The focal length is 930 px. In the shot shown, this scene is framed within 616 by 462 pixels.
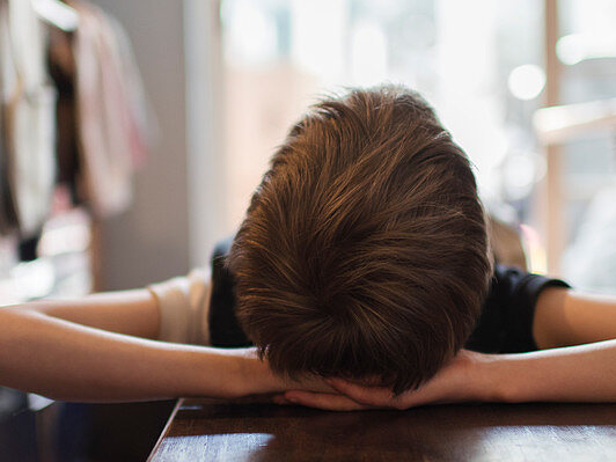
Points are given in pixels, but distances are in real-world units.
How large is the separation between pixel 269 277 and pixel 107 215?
215 cm

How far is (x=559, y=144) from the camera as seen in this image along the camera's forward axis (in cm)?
315

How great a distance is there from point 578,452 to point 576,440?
0.03 metres

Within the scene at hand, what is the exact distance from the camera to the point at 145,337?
1145 millimetres

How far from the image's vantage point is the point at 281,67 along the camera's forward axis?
328 cm

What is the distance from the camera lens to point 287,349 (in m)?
0.77

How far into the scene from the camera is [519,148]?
3373mm

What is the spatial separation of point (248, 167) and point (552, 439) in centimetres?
261

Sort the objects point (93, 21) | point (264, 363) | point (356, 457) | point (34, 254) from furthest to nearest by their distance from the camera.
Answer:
point (93, 21), point (34, 254), point (264, 363), point (356, 457)

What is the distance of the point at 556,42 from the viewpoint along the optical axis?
3.13 meters

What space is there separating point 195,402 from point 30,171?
1.09m

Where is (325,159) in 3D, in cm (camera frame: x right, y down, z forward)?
(2, -6, 82)

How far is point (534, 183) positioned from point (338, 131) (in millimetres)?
2589

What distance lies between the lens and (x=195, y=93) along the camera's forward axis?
3.00 m

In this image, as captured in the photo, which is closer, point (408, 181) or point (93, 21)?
point (408, 181)

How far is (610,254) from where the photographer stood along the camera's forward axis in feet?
10.5

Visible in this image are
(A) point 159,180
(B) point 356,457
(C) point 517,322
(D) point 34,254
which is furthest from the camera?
(A) point 159,180

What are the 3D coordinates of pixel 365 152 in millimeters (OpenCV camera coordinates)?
(50, -69, 819)

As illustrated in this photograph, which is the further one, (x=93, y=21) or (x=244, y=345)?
(x=93, y=21)

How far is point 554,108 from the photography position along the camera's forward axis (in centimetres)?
308

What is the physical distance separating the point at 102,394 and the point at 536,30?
2.67 meters

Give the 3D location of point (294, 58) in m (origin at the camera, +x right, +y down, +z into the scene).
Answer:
(-0.05, -0.61, 3.30)
